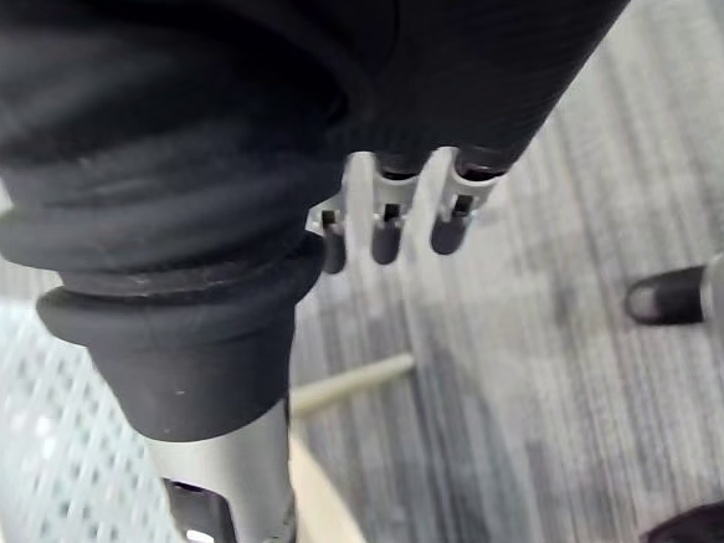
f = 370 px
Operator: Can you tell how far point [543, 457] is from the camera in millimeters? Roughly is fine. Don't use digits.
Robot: Five hundred forty-five millimetres
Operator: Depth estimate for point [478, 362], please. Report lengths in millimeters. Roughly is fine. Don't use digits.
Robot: Five hundred eighty-eight millimetres
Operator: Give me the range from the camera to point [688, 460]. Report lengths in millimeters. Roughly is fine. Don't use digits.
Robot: Four hundred eighty-five millimetres
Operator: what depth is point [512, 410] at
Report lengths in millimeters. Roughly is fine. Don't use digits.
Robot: Five hundred sixty-six millimetres
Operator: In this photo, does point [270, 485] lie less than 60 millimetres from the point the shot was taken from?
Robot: Nope
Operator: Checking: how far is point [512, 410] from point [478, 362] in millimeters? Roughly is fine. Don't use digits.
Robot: Eighty-six millimetres
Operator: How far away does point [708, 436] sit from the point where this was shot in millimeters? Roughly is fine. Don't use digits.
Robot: Four hundred eighty millimetres
